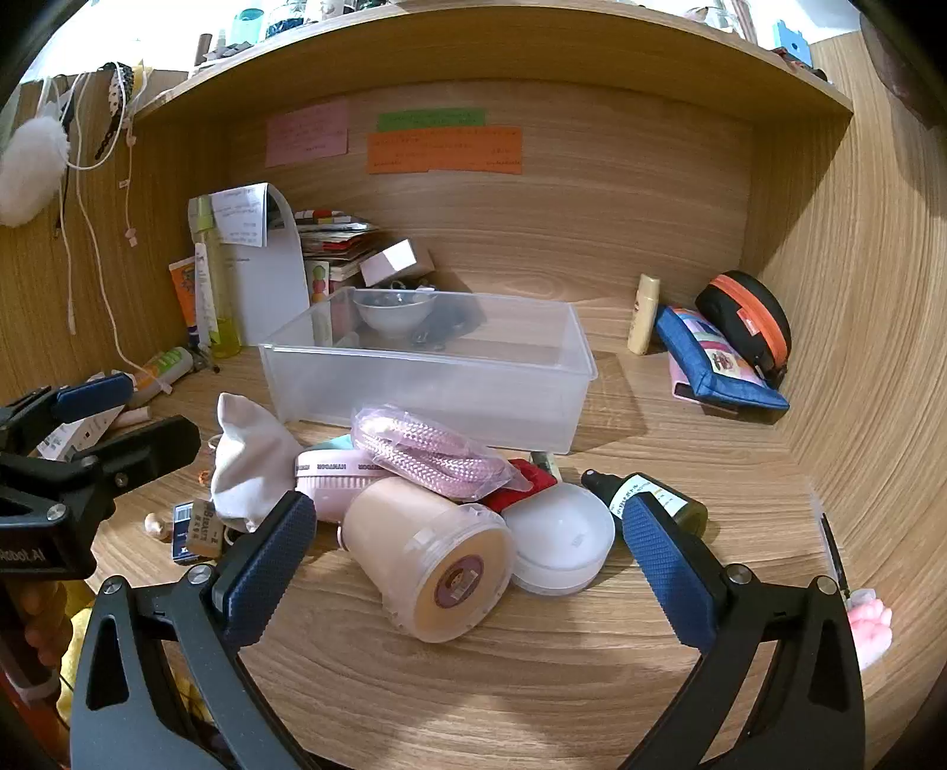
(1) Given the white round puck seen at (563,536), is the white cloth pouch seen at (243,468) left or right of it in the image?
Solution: left
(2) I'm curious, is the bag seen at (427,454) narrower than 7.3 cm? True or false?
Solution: True.
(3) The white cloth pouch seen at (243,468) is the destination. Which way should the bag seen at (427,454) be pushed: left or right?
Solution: left
